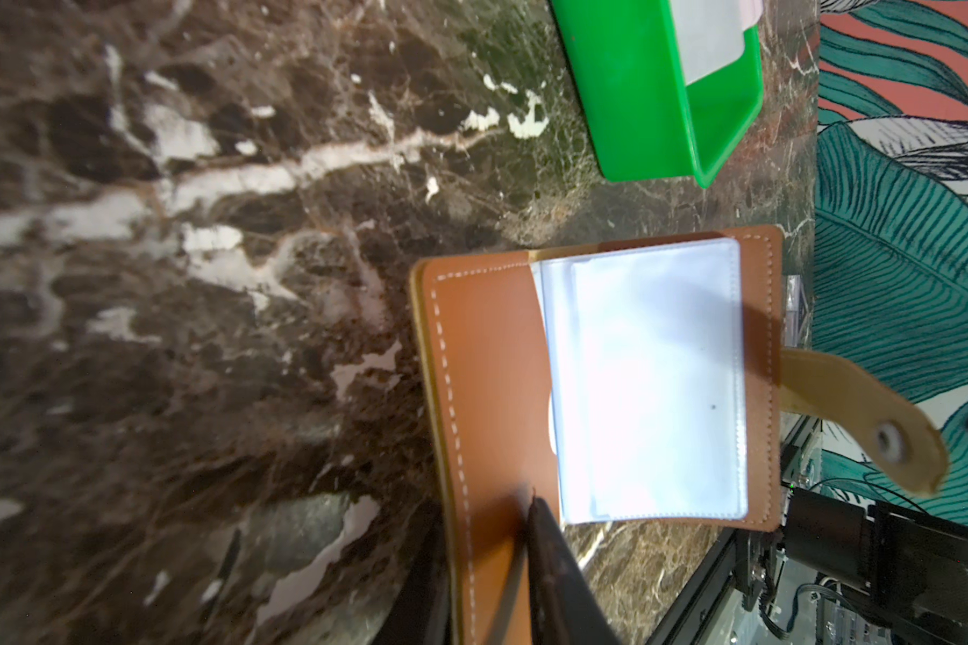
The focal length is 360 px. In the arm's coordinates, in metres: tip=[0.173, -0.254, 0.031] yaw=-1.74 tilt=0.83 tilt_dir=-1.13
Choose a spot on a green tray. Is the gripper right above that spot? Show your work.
Green tray: at (667, 128)
Spot straight below the gripper: (486, 520)
Error right in the picture ≈ 0.068 m
Error up in the picture ≈ 0.109 m
Picture right, in the arm's axes = (cos(yaw), sin(yaw)) = (cos(-1.74), sin(-1.74)) = (-0.168, -0.986)
Picture up, in the arm's axes = (-sin(yaw), cos(yaw)) = (0.986, -0.168)
Move = error right × picture right + error up × picture up = 0.068 × (-0.168, -0.986) + 0.109 × (0.986, -0.168) = (0.096, -0.085) m
New position = tip + move = (0.173, -0.254) + (0.096, -0.085) = (0.269, -0.339) m
Length of the move = √(0.096² + (-0.085)²) = 0.128 m
Lined up (within 0.02 m)? 0.128 ≥ 0.02, so no
